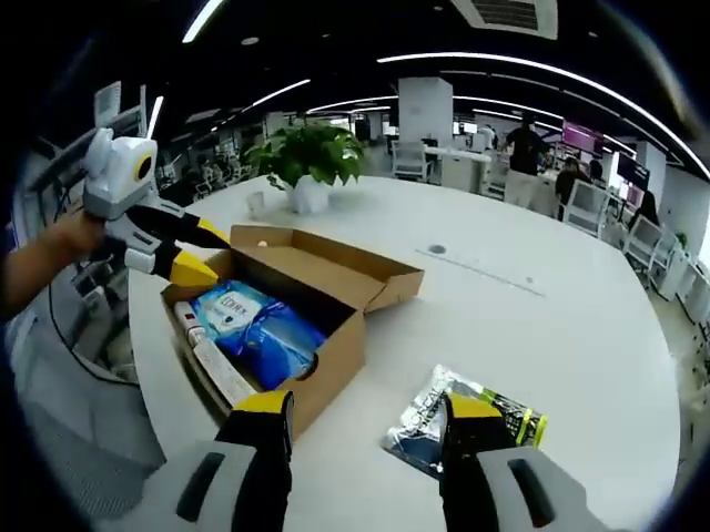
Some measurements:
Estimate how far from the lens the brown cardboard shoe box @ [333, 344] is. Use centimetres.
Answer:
about 19.4cm
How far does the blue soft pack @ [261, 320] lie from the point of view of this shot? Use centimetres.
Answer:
about 26.0cm
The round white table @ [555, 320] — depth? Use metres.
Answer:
about 0.298m
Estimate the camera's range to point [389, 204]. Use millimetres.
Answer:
about 751mm
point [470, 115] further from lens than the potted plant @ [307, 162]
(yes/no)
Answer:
yes
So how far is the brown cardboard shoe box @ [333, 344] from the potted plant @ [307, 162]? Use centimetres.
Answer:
about 56.8cm
